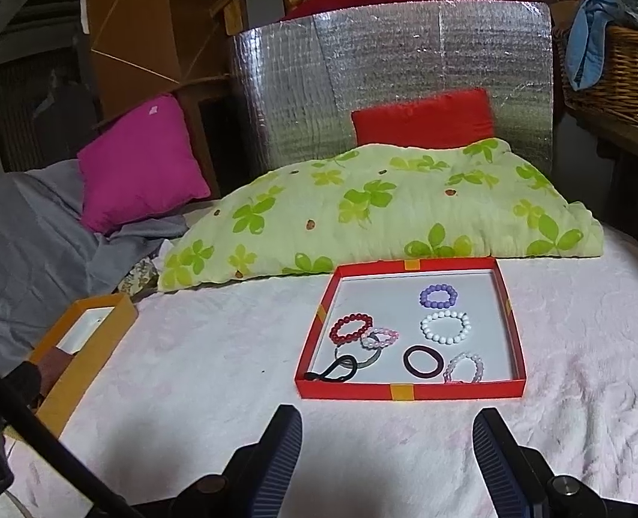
Report the depth value at the red tray seen at 407,392. Measure in inches. Round it.

I'd say 15 inches.

Distance of the orange box seen at 95,338 from the lens in inches? Round it.

It's 23 inches away.

If I drew a straight line from the point at 234,266 to the green clover pillow seen at 377,210, how long would it be in inches? Round it.

Roughly 12 inches in a straight line.

Is the point at 627,434 nearer to the point the photo was taken from than the green clover pillow seen at 377,210? True or false?

true

Camera distance of the point at 398,183 in inches? Round it.

About 27 inches.

Compute the depth of the point at 263,325 in camera coordinates. Measure in inches. Round it.

The point at 263,325 sits about 23 inches away.

